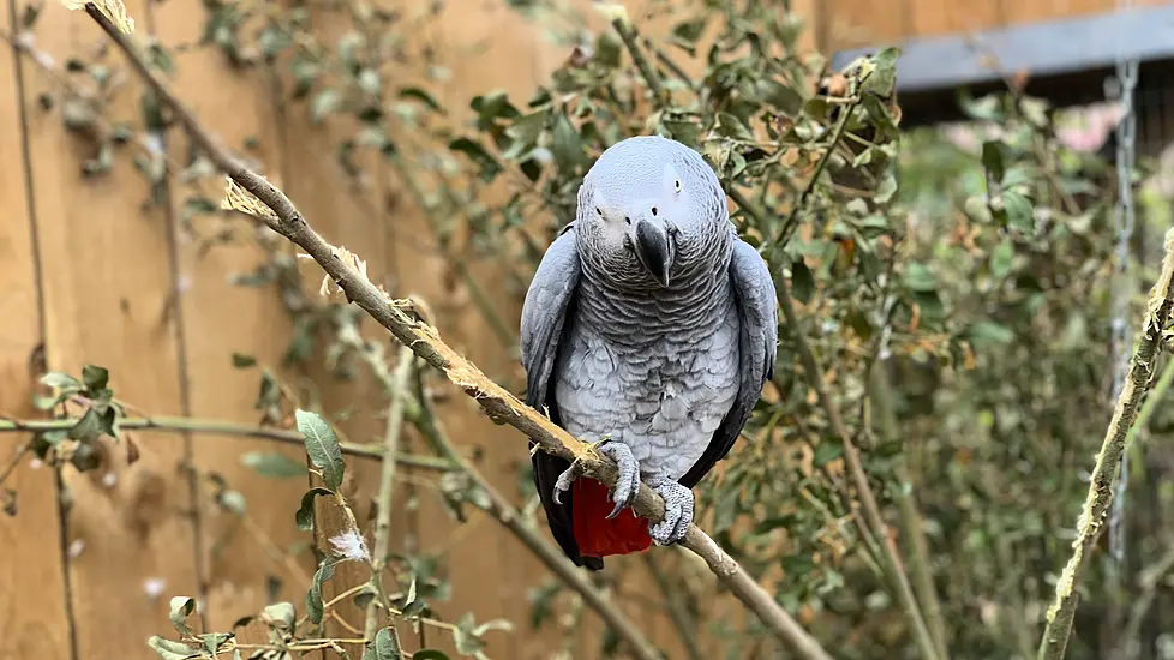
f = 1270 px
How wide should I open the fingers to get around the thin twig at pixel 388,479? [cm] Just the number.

0.8

